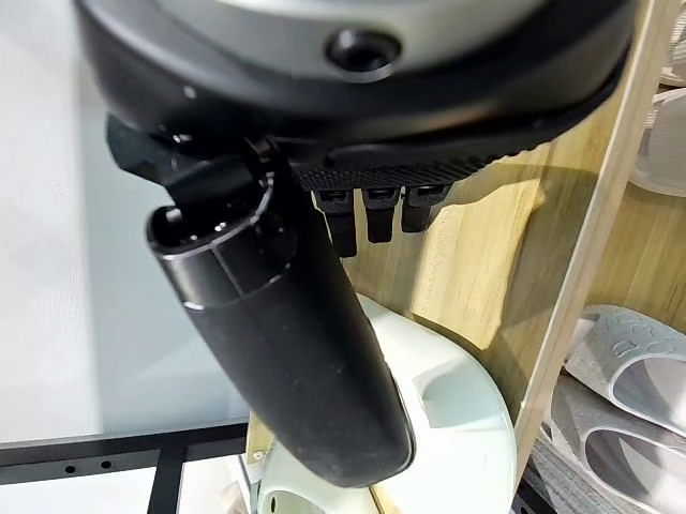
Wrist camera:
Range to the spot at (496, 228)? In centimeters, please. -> ~14 cm
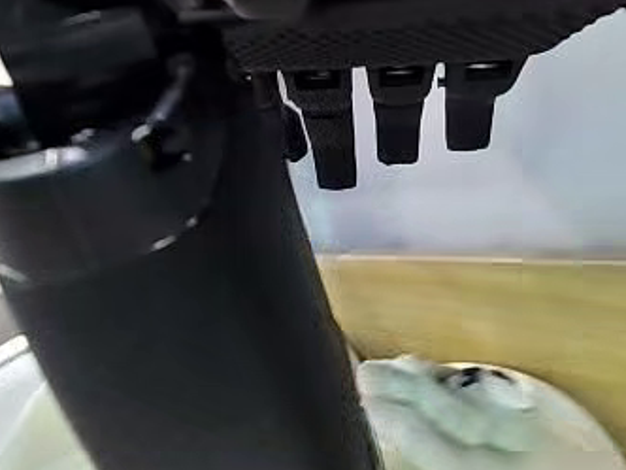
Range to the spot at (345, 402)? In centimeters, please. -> ~8 cm
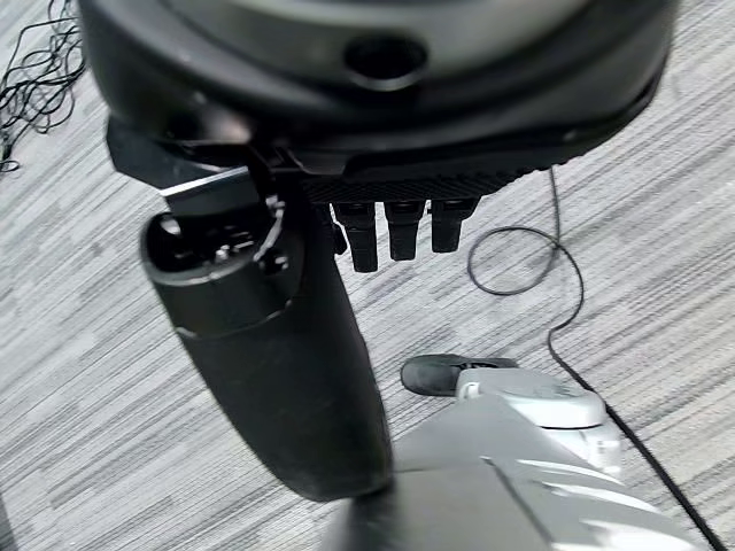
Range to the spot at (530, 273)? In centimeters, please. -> ~62 cm
